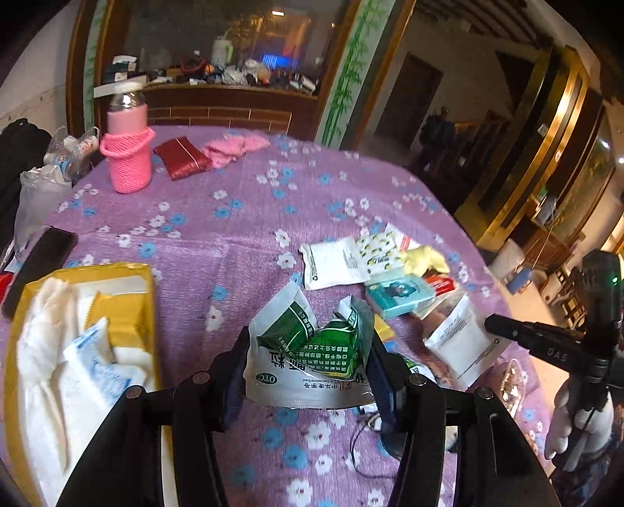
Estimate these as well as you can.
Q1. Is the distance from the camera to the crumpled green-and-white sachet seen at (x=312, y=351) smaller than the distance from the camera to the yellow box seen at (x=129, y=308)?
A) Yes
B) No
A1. A)

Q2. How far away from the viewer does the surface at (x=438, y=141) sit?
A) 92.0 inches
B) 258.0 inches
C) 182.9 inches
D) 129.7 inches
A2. A)

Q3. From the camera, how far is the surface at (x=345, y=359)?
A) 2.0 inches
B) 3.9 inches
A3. B)

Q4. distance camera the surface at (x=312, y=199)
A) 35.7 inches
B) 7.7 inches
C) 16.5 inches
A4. C)

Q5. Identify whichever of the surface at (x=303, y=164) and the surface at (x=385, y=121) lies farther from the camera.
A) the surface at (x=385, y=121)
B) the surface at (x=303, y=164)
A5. A)

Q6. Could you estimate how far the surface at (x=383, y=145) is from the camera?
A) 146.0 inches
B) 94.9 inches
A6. A)

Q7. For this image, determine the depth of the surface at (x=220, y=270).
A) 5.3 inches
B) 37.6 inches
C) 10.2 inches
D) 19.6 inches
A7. C)

